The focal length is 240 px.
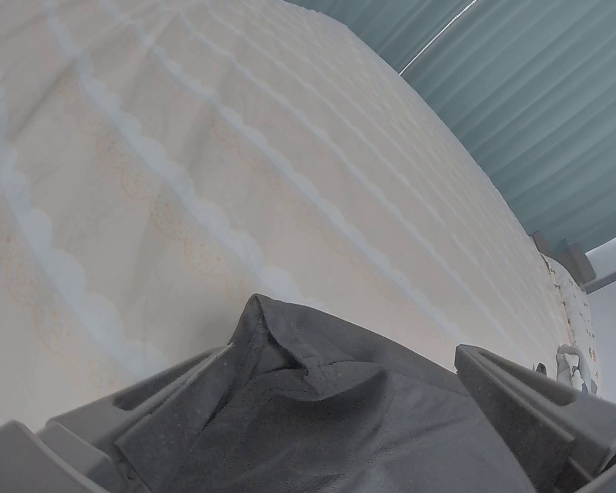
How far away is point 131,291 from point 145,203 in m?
0.049

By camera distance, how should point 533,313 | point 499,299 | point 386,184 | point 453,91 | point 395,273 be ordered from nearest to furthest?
point 395,273
point 386,184
point 499,299
point 533,313
point 453,91

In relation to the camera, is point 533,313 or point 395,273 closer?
point 395,273

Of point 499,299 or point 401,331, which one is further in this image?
point 499,299

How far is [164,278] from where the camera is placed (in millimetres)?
111

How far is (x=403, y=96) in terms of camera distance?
1.960 ft

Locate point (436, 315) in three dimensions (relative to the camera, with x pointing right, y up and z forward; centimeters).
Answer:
(12.4, -7.0, 20.8)

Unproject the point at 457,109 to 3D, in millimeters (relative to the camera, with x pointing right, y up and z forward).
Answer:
(791, 746, 1015)

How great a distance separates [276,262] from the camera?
14.9cm

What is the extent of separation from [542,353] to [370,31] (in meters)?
1.569

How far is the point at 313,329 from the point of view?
0.132 meters

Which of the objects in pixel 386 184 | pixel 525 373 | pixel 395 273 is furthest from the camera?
pixel 386 184

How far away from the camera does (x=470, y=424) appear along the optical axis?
0.154m

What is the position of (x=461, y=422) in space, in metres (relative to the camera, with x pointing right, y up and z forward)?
(0.124, -0.153, 0.150)

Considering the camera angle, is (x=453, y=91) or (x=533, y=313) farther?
(x=453, y=91)

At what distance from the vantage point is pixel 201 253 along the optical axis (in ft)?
0.415

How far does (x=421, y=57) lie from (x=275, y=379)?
57.76 inches

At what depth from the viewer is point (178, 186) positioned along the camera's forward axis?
0.134 m

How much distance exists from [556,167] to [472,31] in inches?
35.34

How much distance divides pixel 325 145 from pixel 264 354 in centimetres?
20.3

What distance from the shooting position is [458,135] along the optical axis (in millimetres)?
1096

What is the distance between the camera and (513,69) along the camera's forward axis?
73.1 centimetres

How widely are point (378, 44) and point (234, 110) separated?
1.343 m
